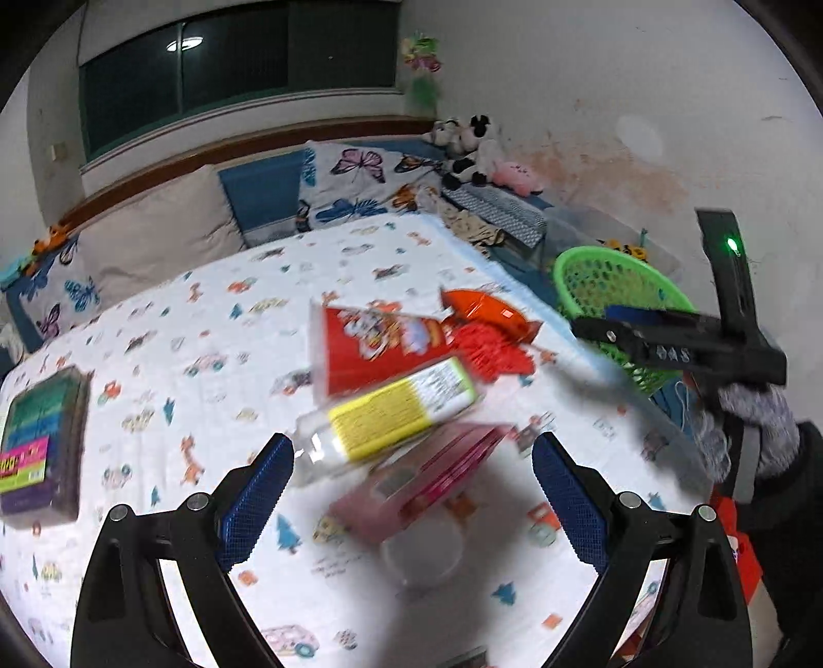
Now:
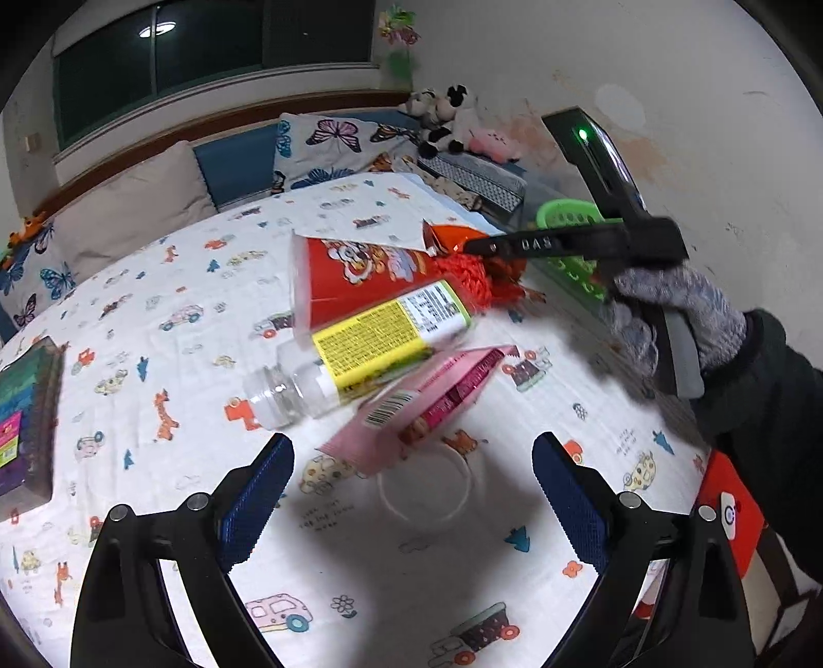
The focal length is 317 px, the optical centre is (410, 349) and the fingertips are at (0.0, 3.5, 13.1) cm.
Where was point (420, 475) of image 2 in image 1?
[420, 539]
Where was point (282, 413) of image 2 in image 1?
[301, 473]
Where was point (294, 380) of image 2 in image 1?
[312, 442]
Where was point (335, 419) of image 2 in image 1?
[348, 478]
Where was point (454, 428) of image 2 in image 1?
[455, 495]
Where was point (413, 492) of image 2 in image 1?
[413, 552]
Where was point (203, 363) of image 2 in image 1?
[227, 414]
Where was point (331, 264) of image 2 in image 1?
[347, 340]
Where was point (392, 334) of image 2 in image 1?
[401, 413]
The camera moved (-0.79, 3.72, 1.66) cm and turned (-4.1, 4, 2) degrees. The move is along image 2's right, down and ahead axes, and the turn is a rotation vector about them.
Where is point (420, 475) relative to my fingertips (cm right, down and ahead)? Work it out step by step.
In image 1: (420, 539)
Lens distortion: too large to triangulate
Depth by eye ≈ 19.3 cm
Right of the camera ≈ 0.6 cm
Down from the camera ≈ 8.1 cm
From the fingertips = (right, down, depth) - fingertips = (0.6, 8.1, 19.3) - (0.0, 3.5, 13.1) = (0.6, 4.6, 6.2) cm
Is that point where the fingertips would close? no
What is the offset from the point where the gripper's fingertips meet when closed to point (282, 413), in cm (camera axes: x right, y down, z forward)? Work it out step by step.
In image 1: (301, 473)
Lens distortion: too large to triangulate
Depth by eye ≈ 18.1 cm
Right of the camera ≈ -7.9 cm
Down from the camera ≈ 3.9 cm
From the fingertips = (right, down, depth) - fingertips = (-7.9, 3.9, 18.1) - (0.0, 3.5, 13.1) = (-7.9, 0.4, 5.0) cm
Is that point where the fingertips would close? no
